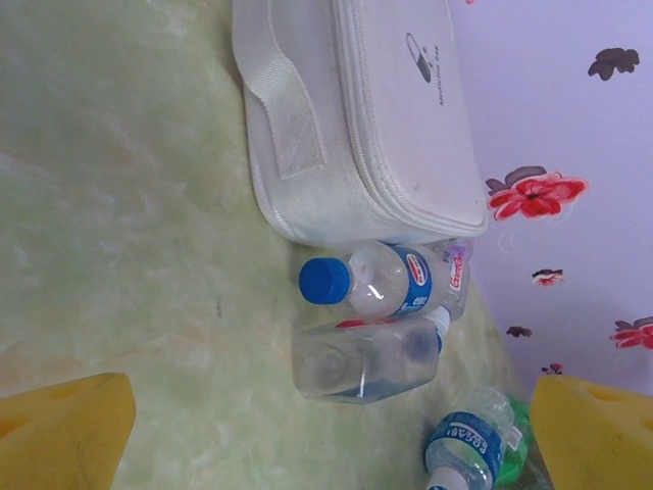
What is the depth value of the Pocari bottle seen at 463,454? Round it. Answer: 35 cm
My hand camera: how far up or down to the Pocari bottle seen at 463,454 from my aim? Round it. Answer: down: 26 cm
Estimate the left/right move needed to align the gripper with the blue label seen at 420,281. Round it. Answer: right: 7 cm
